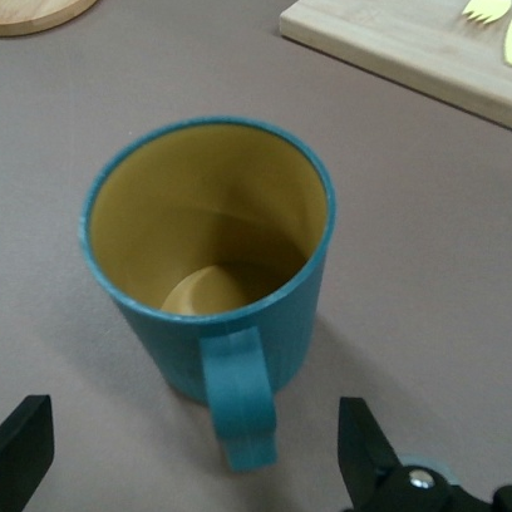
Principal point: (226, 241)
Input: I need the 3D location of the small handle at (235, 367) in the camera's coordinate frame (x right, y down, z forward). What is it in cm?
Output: (0.3, 3.5, 13.7)
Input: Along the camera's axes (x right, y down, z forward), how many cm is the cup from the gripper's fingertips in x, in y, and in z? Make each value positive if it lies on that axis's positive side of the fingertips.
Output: (0.1, -7.1, 5.9)
